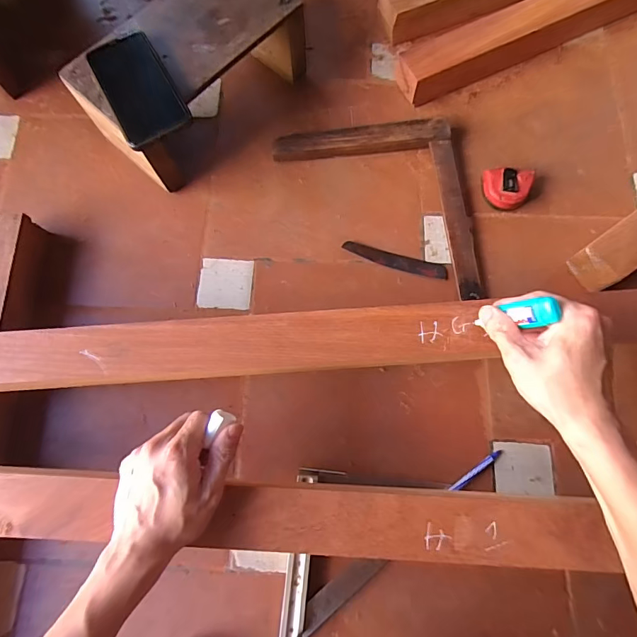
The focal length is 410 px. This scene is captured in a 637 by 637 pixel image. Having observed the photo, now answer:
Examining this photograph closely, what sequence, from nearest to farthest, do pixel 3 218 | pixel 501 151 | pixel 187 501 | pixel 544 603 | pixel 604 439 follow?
pixel 604 439 → pixel 187 501 → pixel 544 603 → pixel 3 218 → pixel 501 151

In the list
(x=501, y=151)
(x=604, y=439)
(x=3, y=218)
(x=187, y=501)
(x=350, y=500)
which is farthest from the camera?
(x=501, y=151)

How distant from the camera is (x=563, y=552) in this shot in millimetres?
368

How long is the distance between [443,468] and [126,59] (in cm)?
61.6

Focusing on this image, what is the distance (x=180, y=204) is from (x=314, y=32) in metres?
0.366

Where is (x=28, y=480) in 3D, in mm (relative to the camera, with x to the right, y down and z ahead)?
(-268, 149, 378)

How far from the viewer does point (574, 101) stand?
0.620 m

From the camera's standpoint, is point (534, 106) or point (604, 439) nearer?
point (604, 439)

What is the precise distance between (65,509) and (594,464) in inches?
17.40

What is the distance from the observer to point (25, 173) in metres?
0.606

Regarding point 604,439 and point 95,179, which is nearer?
point 604,439

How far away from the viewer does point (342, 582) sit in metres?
0.446

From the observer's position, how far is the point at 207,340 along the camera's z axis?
0.422m

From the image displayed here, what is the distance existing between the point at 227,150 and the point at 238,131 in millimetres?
37

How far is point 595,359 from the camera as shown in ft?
1.016

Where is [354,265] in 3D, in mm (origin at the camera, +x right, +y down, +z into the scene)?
(50, -72, 556)

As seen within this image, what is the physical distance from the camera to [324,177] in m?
0.588

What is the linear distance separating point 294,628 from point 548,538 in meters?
0.272

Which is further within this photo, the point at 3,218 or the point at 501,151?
the point at 501,151

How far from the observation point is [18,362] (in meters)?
0.415

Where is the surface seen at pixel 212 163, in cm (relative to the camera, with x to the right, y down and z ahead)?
(-15.8, -23.0, 60.9)

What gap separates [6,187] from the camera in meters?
0.595

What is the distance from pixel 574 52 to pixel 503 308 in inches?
21.39
